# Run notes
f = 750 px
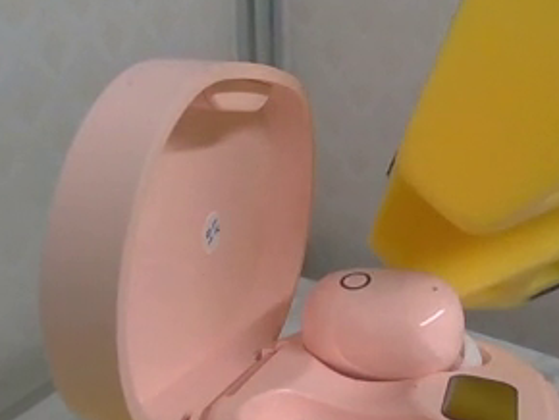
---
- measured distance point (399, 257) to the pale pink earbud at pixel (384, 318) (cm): 1.4
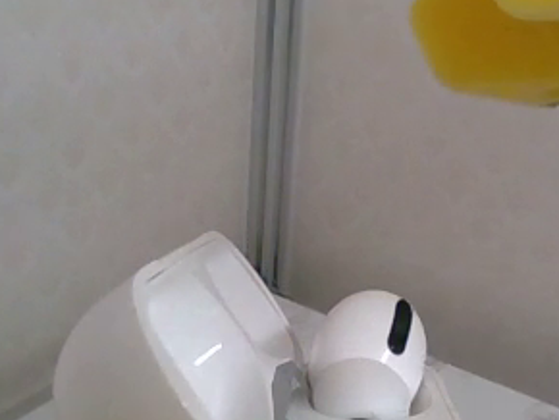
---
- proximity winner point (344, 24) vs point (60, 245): point (60, 245)
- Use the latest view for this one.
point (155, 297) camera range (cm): 6.6
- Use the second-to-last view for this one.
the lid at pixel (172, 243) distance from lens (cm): 9.1
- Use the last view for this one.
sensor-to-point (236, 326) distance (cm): 8.0
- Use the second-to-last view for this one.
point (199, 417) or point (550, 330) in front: point (199, 417)
